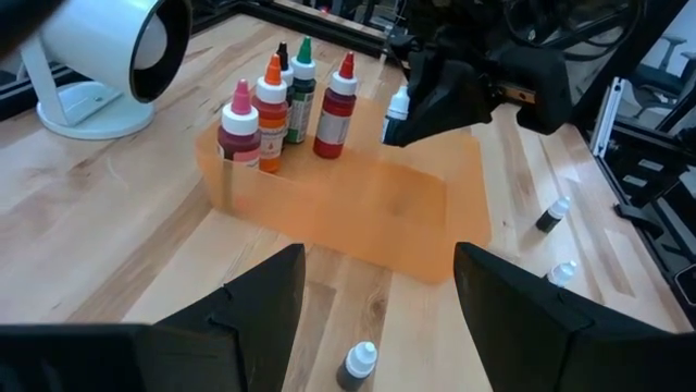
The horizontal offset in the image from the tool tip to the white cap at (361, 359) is 0.004 metres to the left.
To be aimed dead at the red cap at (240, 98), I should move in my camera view up.
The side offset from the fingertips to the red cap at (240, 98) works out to 0.092 metres to the left.
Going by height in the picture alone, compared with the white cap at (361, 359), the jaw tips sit higher.
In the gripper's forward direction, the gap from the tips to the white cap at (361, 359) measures 0.071 metres.
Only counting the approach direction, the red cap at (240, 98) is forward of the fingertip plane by 0.174 metres.
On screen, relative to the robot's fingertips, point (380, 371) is lower.
